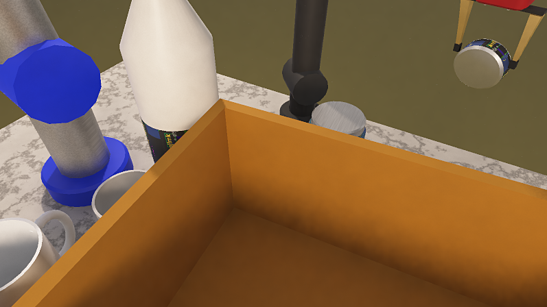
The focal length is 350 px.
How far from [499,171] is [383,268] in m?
0.28

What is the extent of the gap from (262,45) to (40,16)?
1.90 metres

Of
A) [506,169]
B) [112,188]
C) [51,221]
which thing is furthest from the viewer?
[506,169]

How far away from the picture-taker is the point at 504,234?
316 millimetres

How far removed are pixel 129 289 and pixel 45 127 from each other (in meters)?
0.24

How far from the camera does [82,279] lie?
0.24m

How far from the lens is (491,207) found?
303 millimetres

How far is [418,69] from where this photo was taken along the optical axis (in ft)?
6.47

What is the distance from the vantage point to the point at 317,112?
47.8 centimetres

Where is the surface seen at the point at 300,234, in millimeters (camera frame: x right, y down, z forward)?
(34, 104, 446)

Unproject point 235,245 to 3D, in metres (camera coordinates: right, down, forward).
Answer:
(-0.048, 0.115, 0.433)

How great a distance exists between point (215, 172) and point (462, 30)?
0.51 m

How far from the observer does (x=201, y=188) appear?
1.207 feet

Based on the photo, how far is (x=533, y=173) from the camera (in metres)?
0.54

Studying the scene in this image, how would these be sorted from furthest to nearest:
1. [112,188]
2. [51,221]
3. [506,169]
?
1. [506,169]
2. [51,221]
3. [112,188]

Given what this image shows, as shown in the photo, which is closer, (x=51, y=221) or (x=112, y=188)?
(x=112, y=188)

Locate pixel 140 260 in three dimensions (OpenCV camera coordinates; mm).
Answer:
(-116, 93, 300)

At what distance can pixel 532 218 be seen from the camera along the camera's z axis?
0.963 feet

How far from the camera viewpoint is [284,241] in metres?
0.44

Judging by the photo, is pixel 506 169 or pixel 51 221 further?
pixel 506 169

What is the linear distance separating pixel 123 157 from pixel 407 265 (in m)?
0.40

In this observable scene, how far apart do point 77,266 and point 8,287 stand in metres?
0.11
